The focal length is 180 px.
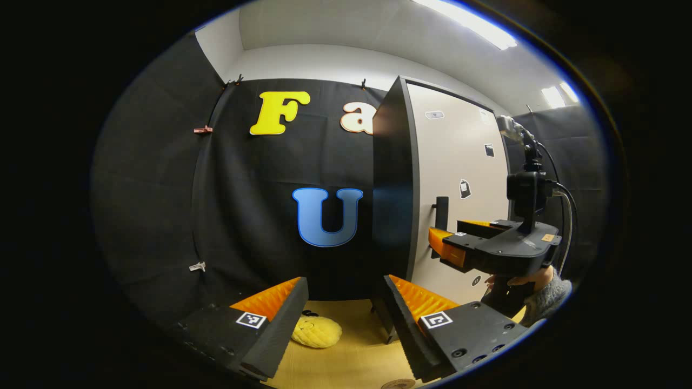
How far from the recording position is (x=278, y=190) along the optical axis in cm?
73.2

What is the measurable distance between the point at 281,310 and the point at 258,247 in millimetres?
740

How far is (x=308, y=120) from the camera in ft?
2.58

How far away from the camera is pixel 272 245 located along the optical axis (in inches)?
28.26

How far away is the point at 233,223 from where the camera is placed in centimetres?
68.1

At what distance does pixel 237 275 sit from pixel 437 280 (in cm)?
87.8

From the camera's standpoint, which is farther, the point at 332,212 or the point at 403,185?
the point at 332,212

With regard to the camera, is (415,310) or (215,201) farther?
(215,201)

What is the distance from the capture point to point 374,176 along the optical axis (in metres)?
0.66

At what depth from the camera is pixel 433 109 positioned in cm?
34.8

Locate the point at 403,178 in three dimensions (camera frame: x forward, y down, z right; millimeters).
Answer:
(396, -50, 140)

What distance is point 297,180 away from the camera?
0.75m

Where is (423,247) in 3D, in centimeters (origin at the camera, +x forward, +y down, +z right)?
(34.2, 12.6, 17.4)

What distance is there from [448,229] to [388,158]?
0.936 feet

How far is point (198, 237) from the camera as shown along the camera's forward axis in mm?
605

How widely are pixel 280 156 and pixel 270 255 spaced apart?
0.53 m

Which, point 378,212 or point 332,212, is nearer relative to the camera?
point 378,212
